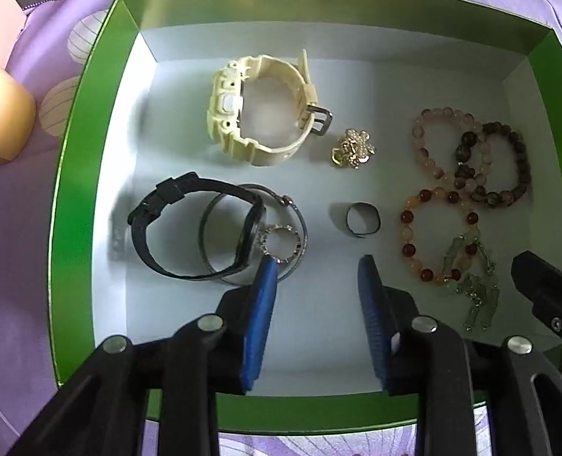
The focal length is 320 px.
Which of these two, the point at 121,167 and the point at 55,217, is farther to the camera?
the point at 121,167

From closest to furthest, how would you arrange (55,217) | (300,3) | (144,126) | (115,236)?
(55,217) < (300,3) < (115,236) < (144,126)

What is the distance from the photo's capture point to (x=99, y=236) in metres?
0.15

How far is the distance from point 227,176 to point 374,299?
0.12 m

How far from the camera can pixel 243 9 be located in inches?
5.84

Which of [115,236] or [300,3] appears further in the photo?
[115,236]

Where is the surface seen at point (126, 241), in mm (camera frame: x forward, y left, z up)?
(182, 94, -11)

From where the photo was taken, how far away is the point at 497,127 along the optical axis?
0.18 metres

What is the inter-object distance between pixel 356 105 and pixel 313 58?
0.04 metres

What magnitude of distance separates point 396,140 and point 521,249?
117 mm

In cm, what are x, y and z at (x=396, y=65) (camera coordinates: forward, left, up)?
(18.9, -7.8, 11.0)

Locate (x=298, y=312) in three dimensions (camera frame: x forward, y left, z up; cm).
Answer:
(17.6, -0.9, -4.7)

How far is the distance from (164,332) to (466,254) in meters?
0.19

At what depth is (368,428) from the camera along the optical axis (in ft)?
0.33

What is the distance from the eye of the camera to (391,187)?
182mm

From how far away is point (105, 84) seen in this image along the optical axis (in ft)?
0.46

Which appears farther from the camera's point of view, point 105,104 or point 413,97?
point 413,97

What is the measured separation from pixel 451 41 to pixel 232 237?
0.599 ft

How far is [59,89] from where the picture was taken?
20.0 cm

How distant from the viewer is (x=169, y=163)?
187 millimetres

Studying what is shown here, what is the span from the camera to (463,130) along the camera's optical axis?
18.3 centimetres

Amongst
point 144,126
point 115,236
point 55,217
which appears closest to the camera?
point 55,217

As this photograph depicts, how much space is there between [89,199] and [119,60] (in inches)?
3.13
